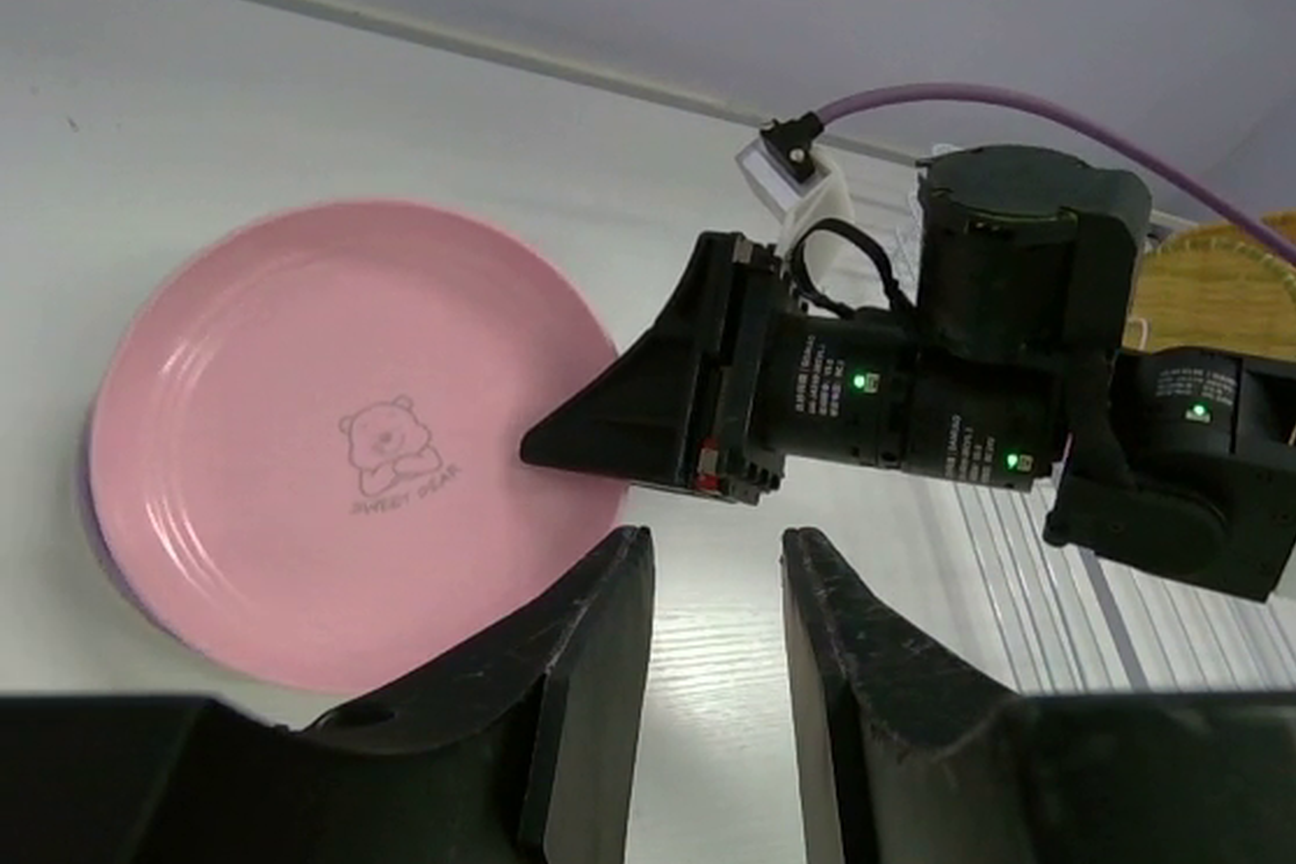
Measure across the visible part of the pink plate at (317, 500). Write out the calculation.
Real span ≈ 21.1 cm
Opposite edges: (126, 579), (575, 293)
Apparent span = √((575 - 126)² + (579 - 293)²) = 532 px
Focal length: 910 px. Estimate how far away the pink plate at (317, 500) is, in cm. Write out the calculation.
Depth = focal length × real span / apparent span = 910 × 21.1 / 532 = 36.1 cm
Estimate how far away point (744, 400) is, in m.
0.319
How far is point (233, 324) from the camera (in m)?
0.406
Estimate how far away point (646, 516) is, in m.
0.482
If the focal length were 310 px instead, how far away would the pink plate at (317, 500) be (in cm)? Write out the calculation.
Depth = focal length × real span / apparent span = 310 × 21.1 / 532 = 12.3 cm
